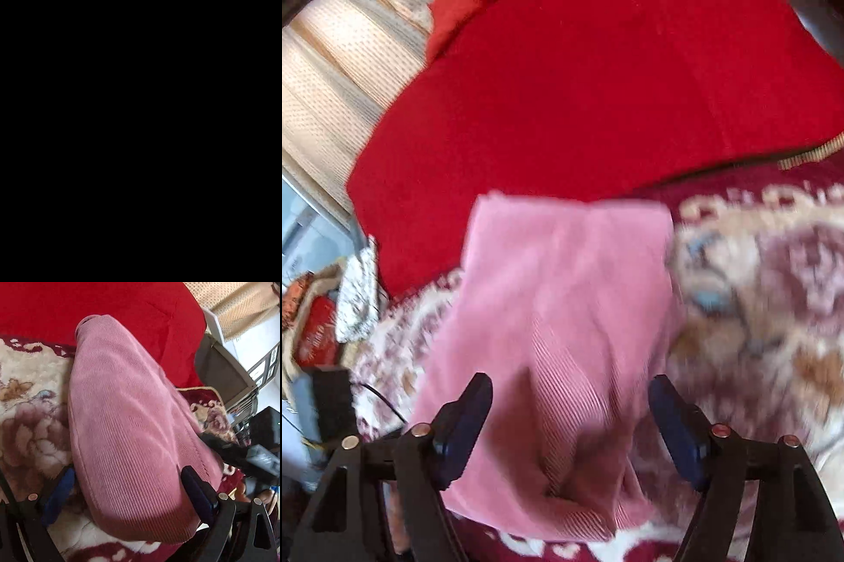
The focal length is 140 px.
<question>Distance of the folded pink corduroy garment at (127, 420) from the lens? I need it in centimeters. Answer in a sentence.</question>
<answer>Measured from the camera, the folded pink corduroy garment at (127, 420) is 10.0 centimetres away.</answer>
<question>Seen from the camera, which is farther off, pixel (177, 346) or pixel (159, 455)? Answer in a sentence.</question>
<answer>For pixel (177, 346) versus pixel (159, 455), the deeper object is pixel (177, 346).</answer>
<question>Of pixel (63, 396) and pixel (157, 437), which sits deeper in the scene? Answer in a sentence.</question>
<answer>For pixel (63, 396) versus pixel (157, 437), the deeper object is pixel (63, 396).</answer>
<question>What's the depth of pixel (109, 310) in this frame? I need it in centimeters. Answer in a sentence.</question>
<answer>From the lens, pixel (109, 310) is about 30.7 centimetres away.</answer>
